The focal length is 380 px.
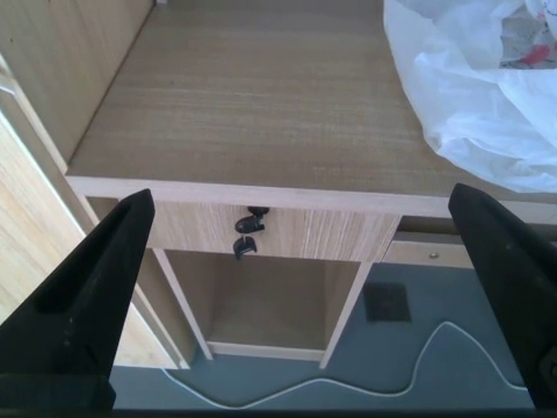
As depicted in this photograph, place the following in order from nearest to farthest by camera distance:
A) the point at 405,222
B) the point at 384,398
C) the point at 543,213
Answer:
the point at 543,213
the point at 405,222
the point at 384,398

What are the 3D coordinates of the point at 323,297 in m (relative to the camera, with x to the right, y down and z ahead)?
(0.094, 0.189, 0.801)

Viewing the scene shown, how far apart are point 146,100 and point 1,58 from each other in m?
0.14

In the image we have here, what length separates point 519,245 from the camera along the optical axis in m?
0.10

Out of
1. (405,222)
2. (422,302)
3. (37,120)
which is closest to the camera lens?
(37,120)

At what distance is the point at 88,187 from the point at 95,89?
0.328 feet

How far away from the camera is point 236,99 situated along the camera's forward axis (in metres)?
0.38

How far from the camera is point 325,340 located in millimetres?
750

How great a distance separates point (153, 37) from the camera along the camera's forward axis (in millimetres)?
447

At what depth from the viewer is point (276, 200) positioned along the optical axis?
324 millimetres

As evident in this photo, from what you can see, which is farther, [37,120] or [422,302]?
[422,302]

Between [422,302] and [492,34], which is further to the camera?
[422,302]

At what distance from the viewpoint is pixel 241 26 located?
0.47m

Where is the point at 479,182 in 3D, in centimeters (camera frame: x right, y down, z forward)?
(16.9, -2.1, 32.5)

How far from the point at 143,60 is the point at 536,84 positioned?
365mm

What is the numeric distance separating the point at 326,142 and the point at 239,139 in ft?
0.26

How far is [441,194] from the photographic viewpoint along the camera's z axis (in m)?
0.32

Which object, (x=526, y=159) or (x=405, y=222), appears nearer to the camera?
(x=526, y=159)

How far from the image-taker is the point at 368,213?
0.33 meters

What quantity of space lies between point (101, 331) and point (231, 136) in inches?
10.94

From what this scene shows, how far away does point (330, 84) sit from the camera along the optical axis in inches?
15.84

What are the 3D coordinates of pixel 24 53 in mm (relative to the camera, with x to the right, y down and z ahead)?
(-174, -107, 256)

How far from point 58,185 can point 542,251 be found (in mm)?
340
